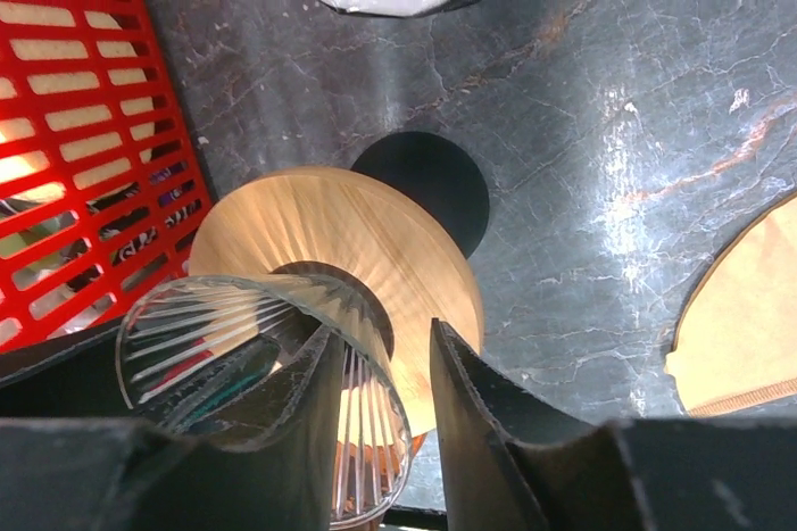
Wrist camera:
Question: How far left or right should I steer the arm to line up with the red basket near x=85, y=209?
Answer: Left: 15.1 centimetres

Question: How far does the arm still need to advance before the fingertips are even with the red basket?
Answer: 9.9 centimetres

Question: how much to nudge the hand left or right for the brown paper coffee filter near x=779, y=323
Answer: Right: 22.0 centimetres

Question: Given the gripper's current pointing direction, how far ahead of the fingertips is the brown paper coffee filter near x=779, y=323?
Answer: 6.9 centimetres

